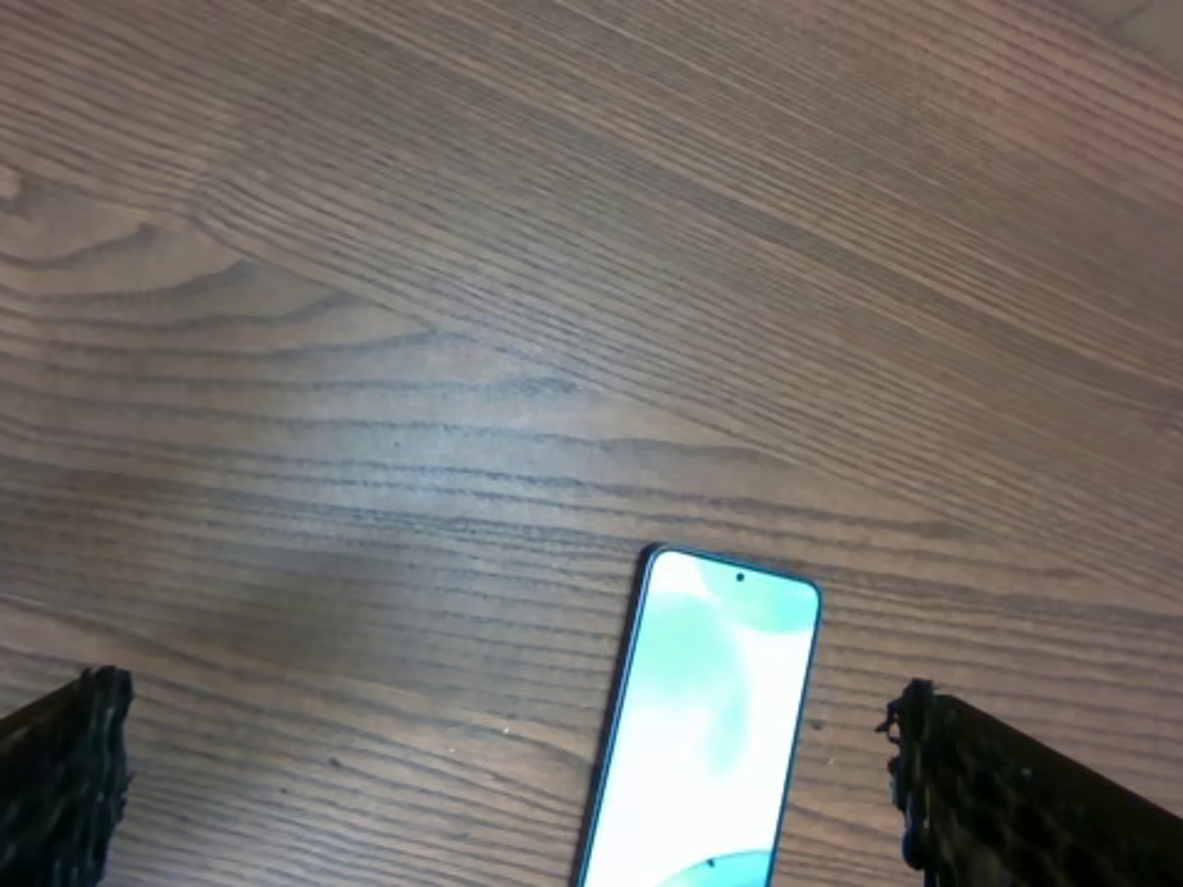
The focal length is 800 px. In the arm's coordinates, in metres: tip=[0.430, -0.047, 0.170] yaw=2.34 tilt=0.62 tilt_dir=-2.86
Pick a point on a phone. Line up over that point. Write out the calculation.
Phone: at (683, 821)
Spot straight below the gripper: (351, 587)
Gap right in the picture ≈ 0.118 m
Gap up in the picture ≈ -0.085 m
Picture right, in the arm's axes = (cos(yaw), sin(yaw)) = (cos(2.34), sin(2.34)) = (-0.696, 0.718)
Picture up, in the arm's axes = (-sin(yaw), cos(yaw)) = (-0.718, -0.696)
Move = gap right × picture right + gap up × picture up = 0.118 × (-0.696, 0.718) + (-0.085) × (-0.718, -0.696) = (-0.021, 0.144) m
Target = tip + move = (0.430, -0.047) + (-0.021, 0.144) = (0.409, 0.097) m
Distance to move = √((-0.021)² + 0.144²) = 0.146 m
Already lined up (within 0.02 m)? 0.146 ≥ 0.02, so no
